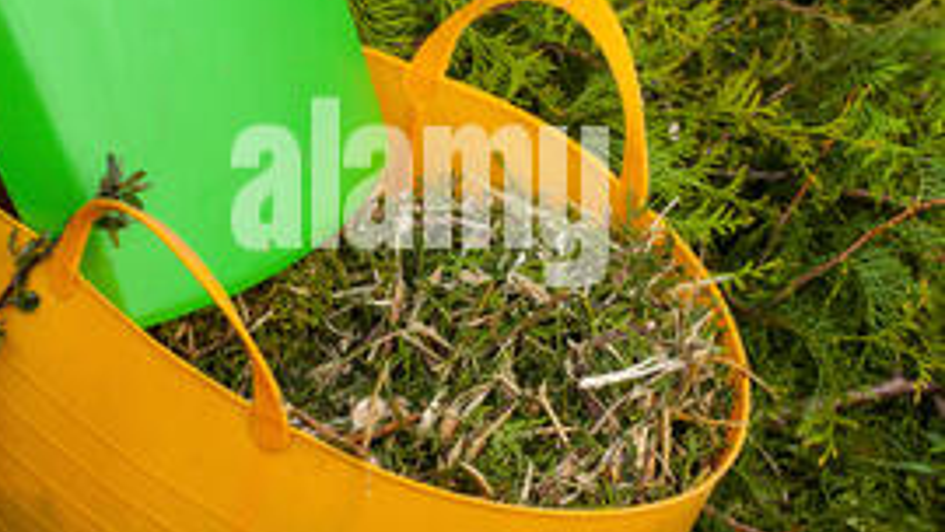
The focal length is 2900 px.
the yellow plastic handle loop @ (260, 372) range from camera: 55.3 inches
